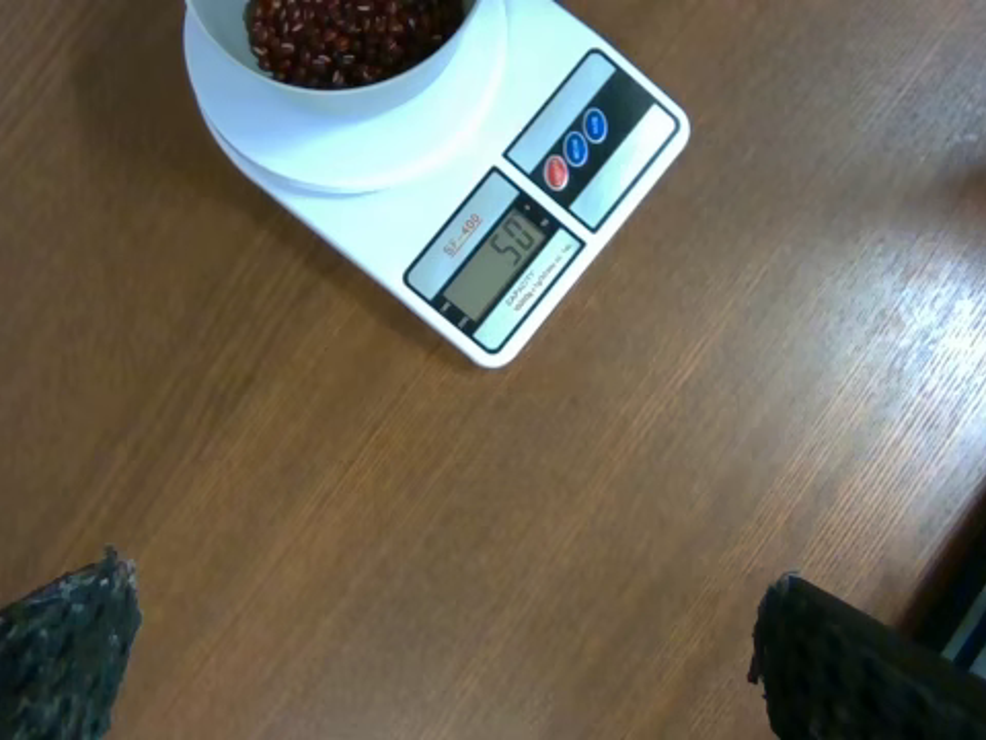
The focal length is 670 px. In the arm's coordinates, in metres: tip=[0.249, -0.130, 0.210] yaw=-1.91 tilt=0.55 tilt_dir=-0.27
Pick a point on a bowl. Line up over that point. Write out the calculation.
Bowl: pixel (298, 95)
Going straight down, the gripper lands at: (474, 488)
Error right in the image: about -0.064 m
Error up in the image: about 0.147 m
Image right, in the arm's axes = (cos(yaw), sin(yaw)) = (cos(-1.91), sin(-1.91)) = (-0.333, -0.943)
Image up, in the arm's axes = (-sin(yaw), cos(yaw)) = (0.943, -0.333)
Move = error right * image right + error up * image up = -0.064 * (-0.333, -0.943) + 0.147 * (0.943, -0.333) = (0.160, 0.011) m
New position = tip + move = (0.249, -0.130) + (0.160, 0.011) = (0.409, -0.119) m
Length of the move = sqrt(0.160^2 + 0.011^2) = 0.160 m
Lined up before moving (within 0.02 m)? 0.160 >= 0.02, so no
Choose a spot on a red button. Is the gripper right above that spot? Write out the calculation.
Red button: pixel (553, 171)
Going straight down, the gripper lands at: (474, 488)
Error right in the image: about 0.036 m
Error up in the image: about 0.145 m
Image right, in the arm's axes = (cos(yaw), sin(yaw)) = (cos(-1.91), sin(-1.91)) = (-0.333, -0.943)
Image up, in the arm's axes = (-sin(yaw), cos(yaw)) = (0.943, -0.333)
Move = error right * image right + error up * image up = 0.036 * (-0.333, -0.943) + 0.145 * (0.943, -0.333) = (0.125, -0.082) m
New position = tip + move = (0.249, -0.130) + (0.125, -0.082) = (0.374, -0.212) m
Length of the move = sqrt(0.125^2 + (-0.082)^2) = 0.149 m
Lined up (within 0.02 m)? 0.149 >= 0.02, so no
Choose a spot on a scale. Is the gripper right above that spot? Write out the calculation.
Scale: pixel (471, 192)
Going straight down, the gripper lands at: (474, 488)
Error right in the image: about -0.002 m
Error up in the image: about 0.134 m
Image right, in the arm's axes = (cos(yaw), sin(yaw)) = (cos(-1.91), sin(-1.91)) = (-0.333, -0.943)
Image up, in the arm's axes = (-sin(yaw), cos(yaw)) = (0.943, -0.333)
Move = error right * image right + error up * image up = -0.002 * (-0.333, -0.943) + 0.134 * (0.943, -0.333) = (0.127, -0.043) m
New position = tip + move = (0.249, -0.130) + (0.127, -0.043) = (0.376, -0.173) m
Length of the move = sqrt(0.127^2 + (-0.043)^2) = 0.134 m
Lined up (within 0.02 m)? 0.134 >= 0.02, so no
